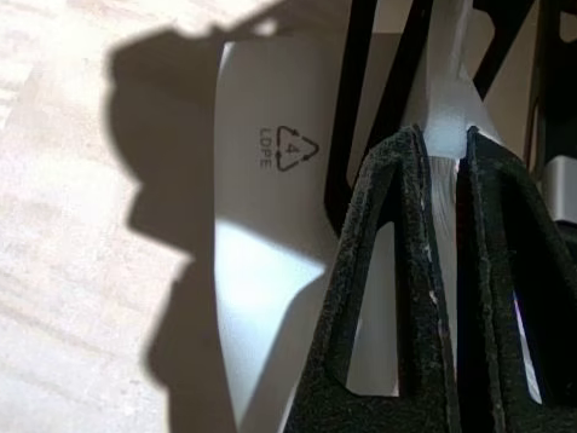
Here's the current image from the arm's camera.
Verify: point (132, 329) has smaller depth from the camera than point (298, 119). no
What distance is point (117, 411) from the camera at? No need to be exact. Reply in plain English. That's 0.26 m.
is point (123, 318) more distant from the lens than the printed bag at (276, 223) yes
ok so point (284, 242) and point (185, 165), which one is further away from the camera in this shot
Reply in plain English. Point (185, 165) is further.
